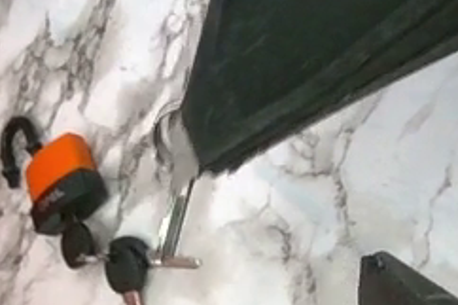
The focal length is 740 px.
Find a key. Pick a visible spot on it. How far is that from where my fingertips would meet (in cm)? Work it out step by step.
Where the fingertips would meet: at (170, 267), depth ~ 14.9 cm
Key: at (80, 251), depth ~ 39.2 cm
Ahead = object depth - fingertip depth = 39.2 - 14.9 = 24.3 cm
Right of the fingertips ~ -5.8 cm
Down from the fingertips ~ 2.2 cm
Total distance = sqrt(ahead**2 + right**2 + down**2) = sqrt(24.3**2 + (-5.8)**2 + 2.2**2) = 25.1 cm
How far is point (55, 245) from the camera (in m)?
0.43
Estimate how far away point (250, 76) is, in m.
0.13
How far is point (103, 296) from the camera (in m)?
0.40
